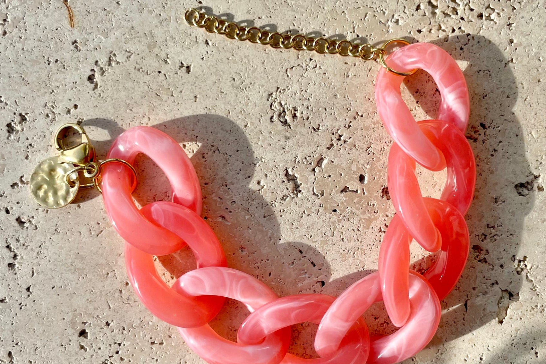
The estimated depth of the spot at 5,75 from the camera is 19.7 cm.
The bracelet sits 18.2 cm from the camera.
Straight-line distance, the hammered gold disc charm at 53,183 to the bracelet at 243,288: 6.3 cm.
A string stretched from the spot at 178,229 to the spot at 185,90 would measure 4.2 cm.
Seen from the camera, the hammered gold disc charm lies at a depth of 19.1 cm.
Measured point to point, the spot at 87,127 and the spot at 5,75 are 2.9 cm apart.
The spot at 87,127 has a depth from the camera of 19.6 cm.
Relative to the camera, the spot at 185,90 sits at a depth of 19.6 cm.
